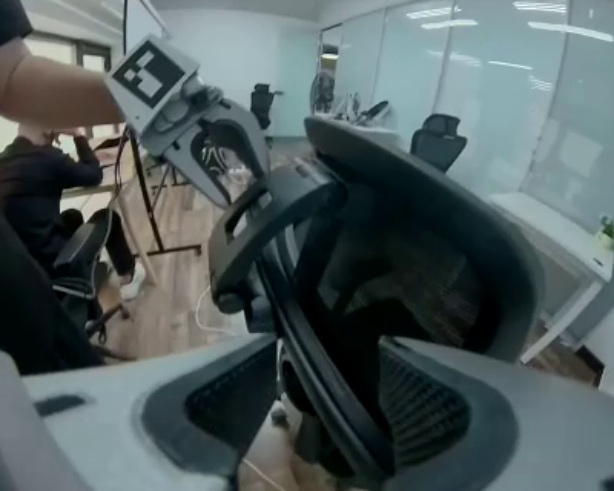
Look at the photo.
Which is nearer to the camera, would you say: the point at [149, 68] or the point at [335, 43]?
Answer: point at [149, 68]
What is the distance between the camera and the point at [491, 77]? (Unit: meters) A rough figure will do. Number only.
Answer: 1.3
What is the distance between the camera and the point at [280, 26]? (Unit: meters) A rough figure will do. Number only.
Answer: 3.3
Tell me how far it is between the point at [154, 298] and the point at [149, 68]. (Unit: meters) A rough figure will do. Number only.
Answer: 1.6
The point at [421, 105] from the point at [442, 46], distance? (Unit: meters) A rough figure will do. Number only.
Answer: 0.7
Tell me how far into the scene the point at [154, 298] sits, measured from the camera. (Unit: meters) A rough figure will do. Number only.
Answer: 1.4
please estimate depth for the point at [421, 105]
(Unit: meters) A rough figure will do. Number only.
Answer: 2.1
